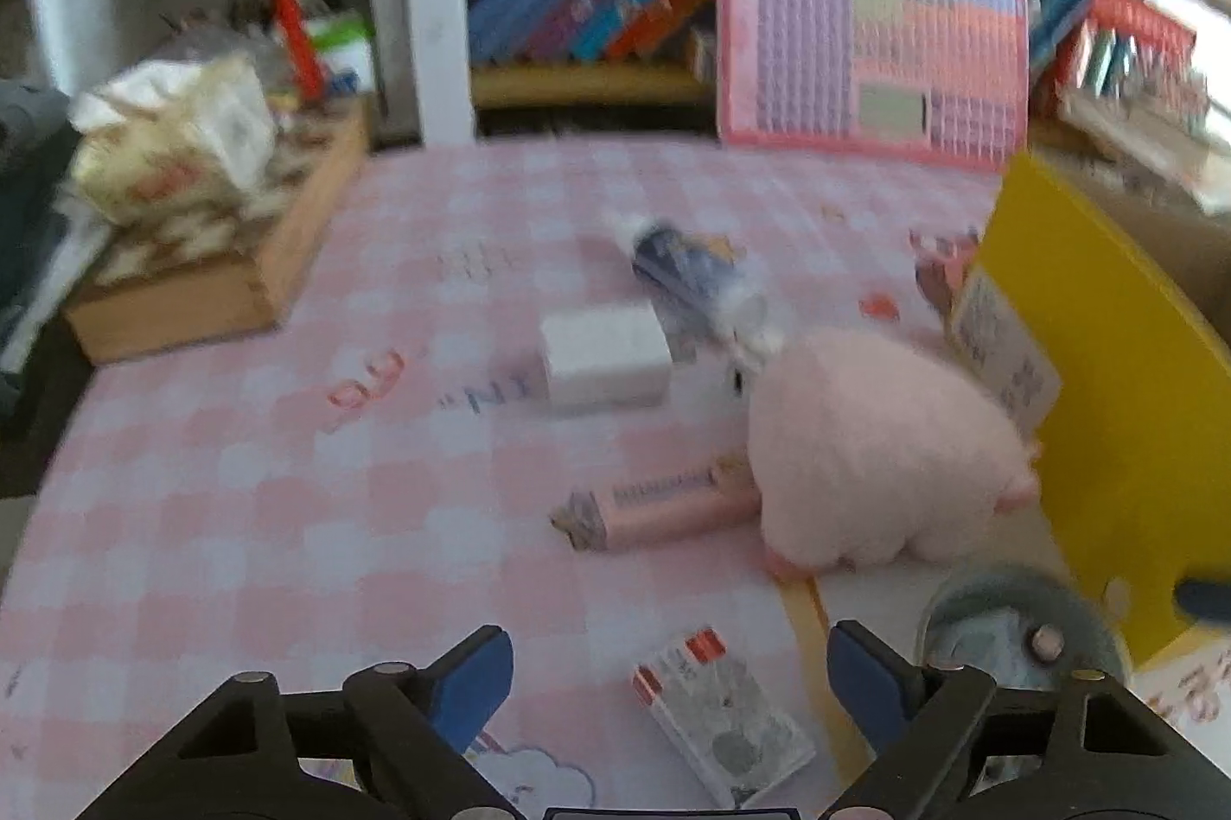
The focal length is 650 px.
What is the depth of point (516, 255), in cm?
35.4
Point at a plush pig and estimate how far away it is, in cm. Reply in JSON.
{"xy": [881, 462], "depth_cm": 19.4}
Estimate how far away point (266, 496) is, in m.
0.23
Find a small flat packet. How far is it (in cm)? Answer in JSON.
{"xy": [725, 717], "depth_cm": 18.5}
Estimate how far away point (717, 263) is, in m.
0.30
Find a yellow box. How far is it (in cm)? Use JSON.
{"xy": [1149, 436], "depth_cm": 19.7}
